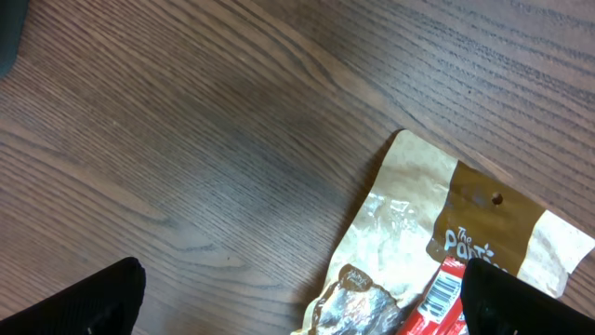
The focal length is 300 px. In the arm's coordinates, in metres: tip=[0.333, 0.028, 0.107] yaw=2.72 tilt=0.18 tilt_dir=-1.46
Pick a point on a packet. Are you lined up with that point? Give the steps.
Packet: at (439, 212)
Where the gripper would land: (313, 168)
Offset right in the picture ≈ 0.079 m
Offset up in the picture ≈ -0.019 m
Picture right, in the arm's axes = (cos(yaw), sin(yaw)) = (cos(2.72), sin(2.72)) = (-0.912, 0.409)
Picture up, in the arm's axes = (-sin(yaw), cos(yaw)) = (-0.409, -0.912)
Move = offset right · picture right + offset up · picture up = 0.079 · (-0.912, 0.409) + (-0.019) · (-0.409, -0.912) = (-0.064, 0.050) m
New position = tip + move = (0.333, 0.028) + (-0.064, 0.050) = (0.269, 0.078) m
Distance to move = √((-0.064)² + 0.050²) = 0.081 m
Lined up (within 0.02 m)? 0.081 ≥ 0.02, so no
